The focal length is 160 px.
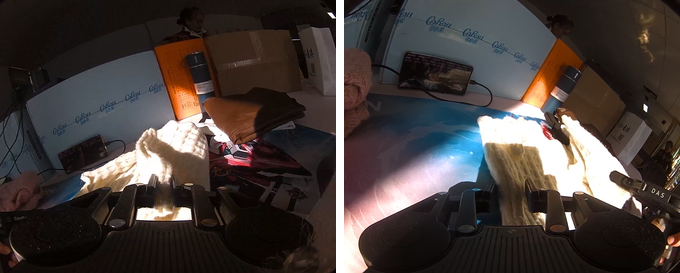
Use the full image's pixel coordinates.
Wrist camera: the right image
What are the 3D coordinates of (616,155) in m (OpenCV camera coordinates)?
(0.565, 0.058, 0.720)

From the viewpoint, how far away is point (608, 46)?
2.77 metres

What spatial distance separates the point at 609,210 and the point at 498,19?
1.259ft

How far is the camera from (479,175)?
17.1 centimetres

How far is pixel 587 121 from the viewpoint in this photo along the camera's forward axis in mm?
721

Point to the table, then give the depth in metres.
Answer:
(413, 147), 0.149 metres

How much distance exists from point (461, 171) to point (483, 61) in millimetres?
282

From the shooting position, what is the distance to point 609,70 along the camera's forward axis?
160.47 inches

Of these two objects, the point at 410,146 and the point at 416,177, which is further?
the point at 410,146

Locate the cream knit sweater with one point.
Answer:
(525, 151)

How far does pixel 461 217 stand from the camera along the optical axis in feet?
0.23

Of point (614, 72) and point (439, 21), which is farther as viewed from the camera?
point (614, 72)

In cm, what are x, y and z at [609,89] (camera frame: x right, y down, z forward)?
(47.6, -27.1, 62.9)

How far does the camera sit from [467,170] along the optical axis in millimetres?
168

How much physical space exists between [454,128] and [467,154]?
5.4cm

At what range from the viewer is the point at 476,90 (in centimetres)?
37.3

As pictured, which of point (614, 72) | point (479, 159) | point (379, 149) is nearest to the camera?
point (379, 149)

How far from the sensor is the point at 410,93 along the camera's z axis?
0.748 ft

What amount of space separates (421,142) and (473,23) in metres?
0.26
